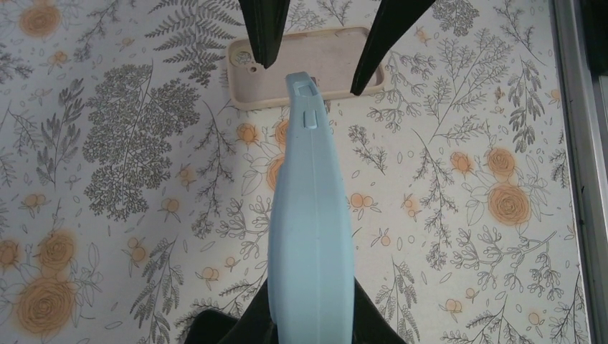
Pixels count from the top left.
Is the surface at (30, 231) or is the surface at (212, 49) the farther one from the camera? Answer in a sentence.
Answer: Of the surface at (30, 231) and the surface at (212, 49), the one with the larger depth is the surface at (212, 49).
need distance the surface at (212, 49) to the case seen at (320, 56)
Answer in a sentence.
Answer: The estimated distance from the case seen at (320, 56) to the surface at (212, 49) is 11.0 cm.
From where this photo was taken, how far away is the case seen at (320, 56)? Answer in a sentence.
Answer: The case seen at (320, 56) lies at roughly 31.5 cm from the camera.
